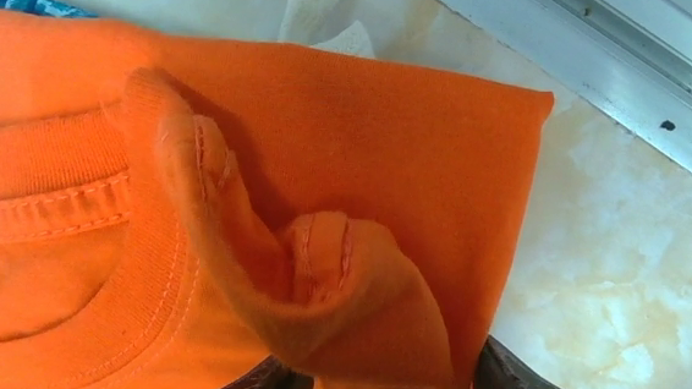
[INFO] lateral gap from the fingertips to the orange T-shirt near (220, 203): 41 millimeters to the left
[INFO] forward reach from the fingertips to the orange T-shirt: 15 millimeters
